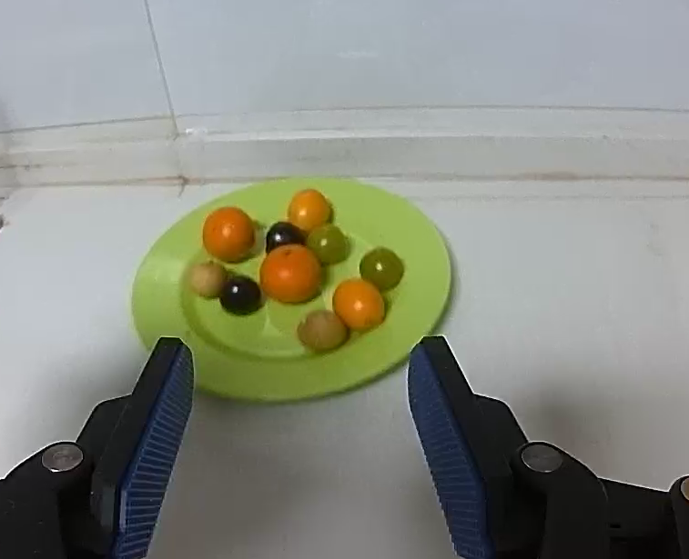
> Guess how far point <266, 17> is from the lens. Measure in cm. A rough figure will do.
~41 cm
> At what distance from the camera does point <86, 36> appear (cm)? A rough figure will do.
~43 cm
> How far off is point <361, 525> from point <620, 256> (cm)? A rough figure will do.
~27 cm
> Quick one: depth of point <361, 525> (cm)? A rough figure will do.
~26 cm
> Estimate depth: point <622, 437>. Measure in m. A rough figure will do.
~0.28 m
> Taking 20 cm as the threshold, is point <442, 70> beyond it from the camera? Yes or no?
yes
